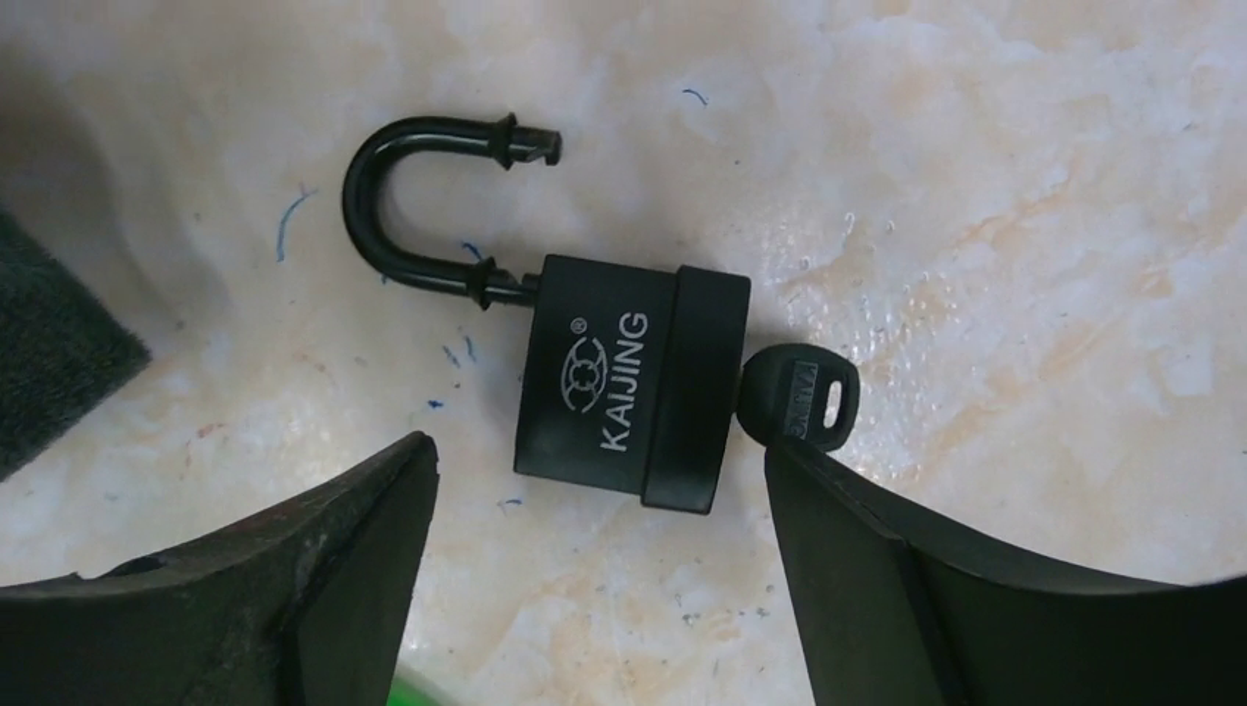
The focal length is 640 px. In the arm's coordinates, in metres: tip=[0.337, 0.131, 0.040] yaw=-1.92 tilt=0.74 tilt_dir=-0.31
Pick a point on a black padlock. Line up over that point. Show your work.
Black padlock: at (633, 383)
Spot straight below the gripper: (607, 445)
Gap right in the image ≈ 0.006 m
Gap up in the image ≈ 0.016 m
Image right, in the arm's axes = (cos(yaw), sin(yaw)) = (cos(-1.92), sin(-1.92)) = (-0.342, -0.940)
Image up, in the arm's axes = (-sin(yaw), cos(yaw)) = (0.940, -0.342)
Move = gap right × image right + gap up × image up = 0.006 × (-0.342, -0.940) + 0.016 × (0.940, -0.342) = (0.013, -0.011) m
New position = tip + move = (0.337, 0.131) + (0.013, -0.011) = (0.350, 0.120) m
Length of the move = √(0.013² + (-0.011)²) = 0.017 m
Lined up to begin with (within 0.02 m)? 0.017 < 0.02, so yes
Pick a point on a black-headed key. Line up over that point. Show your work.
Black-headed key: at (799, 394)
Spot straight below the gripper: (607, 445)
Gap right in the image ≈ 0.045 m
Gap up in the image ≈ 0.012 m
Image right, in the arm's axes = (cos(yaw), sin(yaw)) = (cos(-1.92), sin(-1.92)) = (-0.342, -0.940)
Image up, in the arm's axes = (-sin(yaw), cos(yaw)) = (0.940, -0.342)
Move = gap right × image right + gap up × image up = 0.045 × (-0.342, -0.940) + 0.012 × (0.940, -0.342) = (-0.004, -0.046) m
New position = tip + move = (0.337, 0.131) + (-0.004, -0.046) = (0.333, 0.085) m
Length of the move = √((-0.004)² + (-0.046)²) = 0.046 m
Lined up to begin with (within 0.02 m)? 0.046 ≥ 0.02, so no
